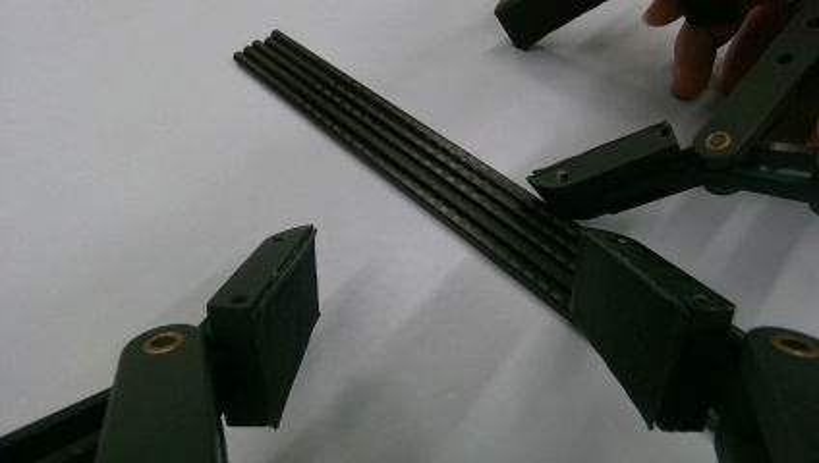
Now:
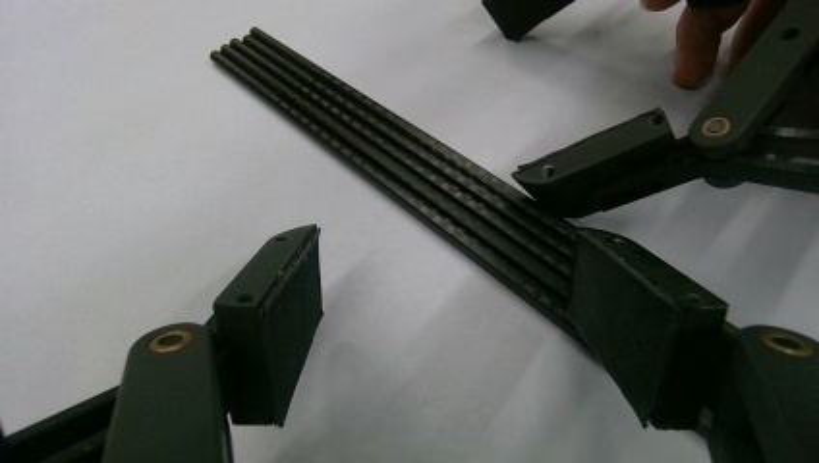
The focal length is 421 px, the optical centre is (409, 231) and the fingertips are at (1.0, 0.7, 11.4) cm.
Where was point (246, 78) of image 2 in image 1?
[268, 79]
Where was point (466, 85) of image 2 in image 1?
[479, 92]
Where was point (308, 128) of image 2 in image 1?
[331, 129]
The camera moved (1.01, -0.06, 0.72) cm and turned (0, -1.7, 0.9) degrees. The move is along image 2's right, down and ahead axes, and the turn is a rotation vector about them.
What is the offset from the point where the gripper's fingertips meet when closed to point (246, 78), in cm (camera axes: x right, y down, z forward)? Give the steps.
Same point in image 1: (268, 79)
Lens distortion: small
Corrected for the turn = (268, 79) rotated by (0, 1.7, -0.9) degrees = (279, 83)
Disparity in x = 279 - 246 = 33 px
Pixels from centre = 279 - 409 = -130 px
Depth = (focal length * move right - pixels from centre * move ahead) / disparity = (421 * 1.01 - (-130) * 0.72) / 33 = (425.21 - (-93.6)) / 33 = 518.81 / 33 = 15.7 cm
Right of the camera = (x - centre x) * depth / focal length = (246 - 409) * 15.7 / 421 = -6.1 cm
Down from the camera = (y - centre y) * depth / focal length = (78 - 231) * 15.7 / 421 = -5.7 cm
From the fingertips = (right, down, depth) - fingertips = (-6.1, -5.7, 15.7) - (1.0, 0.7, 11.4) = (-7.1, -6.4, 4.3) cm
Between the fingers? no
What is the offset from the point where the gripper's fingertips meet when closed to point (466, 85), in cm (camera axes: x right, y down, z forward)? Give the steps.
Same point in image 1: (479, 92)
Lens distortion: small
Corrected for the turn = (479, 92) rotated by (0, 1.7, -0.9) degrees = (490, 90)
Disparity in x = 490 - 466 = 24 px
Pixels from centre = 490 - 409 = 81 px
Depth = (focal length * move right - pixels from centre * move ahead) / disparity = (421 * 1.01 - 81 * 0.72) / 24 = (425.21 - 58.32) / 24 = 366.89 / 24 = 15.3 cm
Right of the camera = (x - centre x) * depth / focal length = (466 - 409) * 15.3 / 421 = 2.1 cm
Down from the camera = (y - centre y) * depth / focal length = (85 - 231) * 15.3 / 421 = -5.3 cm
From the fingertips = (right, down, depth) - fingertips = (2.1, -5.3, 15.3) - (1.0, 0.7, 11.4) = (1.1, -6.0, 3.9) cm
Between the fingers? no
